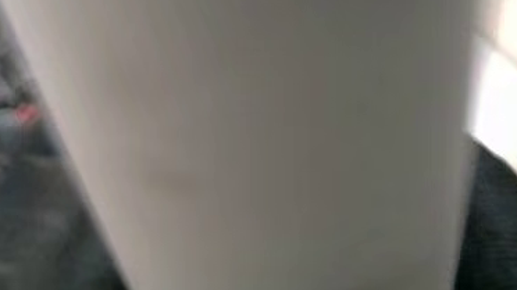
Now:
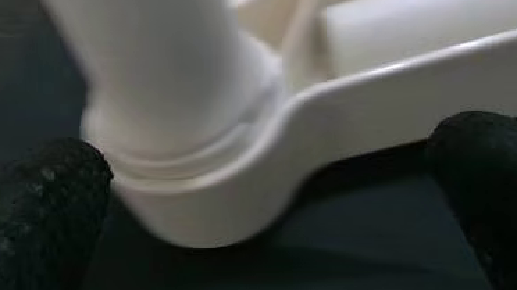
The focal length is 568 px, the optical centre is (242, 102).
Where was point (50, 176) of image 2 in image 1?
on the gripper
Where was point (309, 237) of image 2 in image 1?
out of view
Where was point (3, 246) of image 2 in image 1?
on the gripper
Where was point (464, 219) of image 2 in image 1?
on the gripper
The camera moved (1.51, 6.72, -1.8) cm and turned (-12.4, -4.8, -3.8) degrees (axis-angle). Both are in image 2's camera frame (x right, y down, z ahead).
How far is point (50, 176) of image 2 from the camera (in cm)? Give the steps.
Same point in image 1: it moves with the camera, so can't triangulate
Depth ≈ 8.1 cm
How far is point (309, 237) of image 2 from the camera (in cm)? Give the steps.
Same point in image 1: out of view, so can't triangulate
Depth ≈ 16.3 cm
